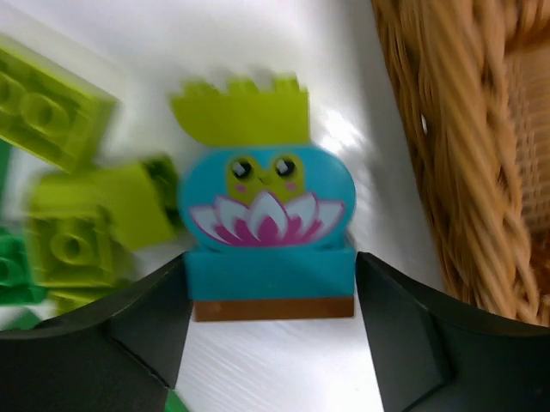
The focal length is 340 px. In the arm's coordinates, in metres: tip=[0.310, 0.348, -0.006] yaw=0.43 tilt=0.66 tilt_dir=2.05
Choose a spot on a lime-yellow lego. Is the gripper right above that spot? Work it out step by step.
Lime-yellow lego: pixel (245, 116)
Where the gripper would land: (274, 259)
Error right in the image: about -0.008 m
Error up in the image: about 0.059 m
Image right, in the arm's axes = (cos(yaw), sin(yaw)) = (cos(0.43), sin(0.43)) = (0.909, 0.417)
Image up, in the arm's axes = (-sin(yaw), cos(yaw)) = (-0.417, 0.909)
Move = error right * image right + error up * image up = -0.008 * (0.909, 0.417) + 0.059 * (-0.417, 0.909) = (-0.032, 0.050) m
New position = tip + move = (0.310, 0.348) + (-0.032, 0.050) = (0.278, 0.398) m
Distance to move = sqrt((-0.032)^2 + 0.050^2) = 0.059 m
Lined up (within 0.02 m)? 0.059 >= 0.02, so no
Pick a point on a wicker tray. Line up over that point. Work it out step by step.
Wicker tray: pixel (468, 62)
Where the gripper would land: (274, 259)
Error right in the image: about 0.049 m
Error up in the image: about 0.069 m
Image right, in the arm's axes = (cos(yaw), sin(yaw)) = (cos(0.43), sin(0.43)) = (0.909, 0.417)
Image up, in the arm's axes = (-sin(yaw), cos(yaw)) = (-0.417, 0.909)
Move = error right * image right + error up * image up = 0.049 * (0.909, 0.417) + 0.069 * (-0.417, 0.909) = (0.016, 0.083) m
New position = tip + move = (0.310, 0.348) + (0.016, 0.083) = (0.326, 0.431) m
Distance to move = sqrt(0.016^2 + 0.083^2) = 0.085 m
Lined up before the move (within 0.02 m)? 0.085 >= 0.02, so no
